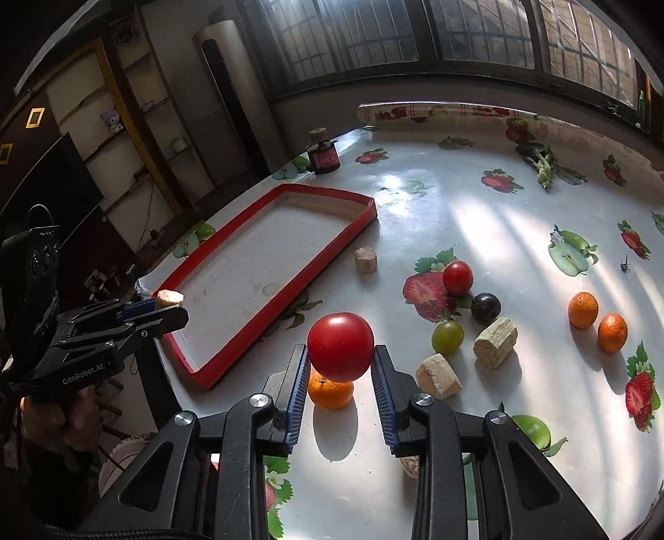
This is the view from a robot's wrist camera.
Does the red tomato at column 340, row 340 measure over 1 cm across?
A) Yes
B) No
A) Yes

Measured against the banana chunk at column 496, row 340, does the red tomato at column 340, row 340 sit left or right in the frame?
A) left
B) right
A) left

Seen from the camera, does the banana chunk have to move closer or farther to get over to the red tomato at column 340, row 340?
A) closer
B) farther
A) closer

